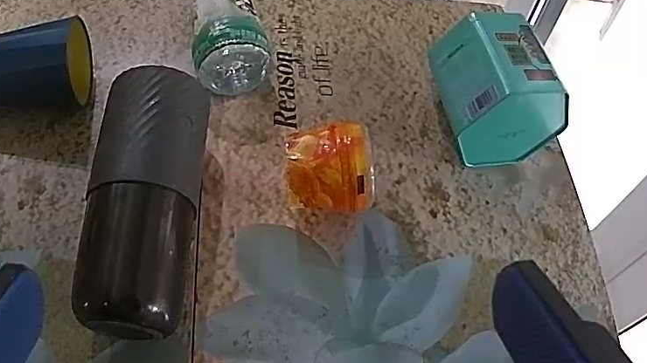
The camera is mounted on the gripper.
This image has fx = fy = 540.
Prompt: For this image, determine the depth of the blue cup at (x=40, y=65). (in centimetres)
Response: Roughly 39.3 cm.

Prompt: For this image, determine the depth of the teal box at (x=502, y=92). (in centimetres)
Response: Roughly 36.6 cm.

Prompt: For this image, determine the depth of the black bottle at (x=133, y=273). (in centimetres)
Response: Roughly 29.3 cm.

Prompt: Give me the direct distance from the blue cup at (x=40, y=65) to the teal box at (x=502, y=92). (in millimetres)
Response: That's roughly 350 mm.

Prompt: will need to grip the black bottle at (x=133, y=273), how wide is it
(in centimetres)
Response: Around 7.1 cm, I'd say.

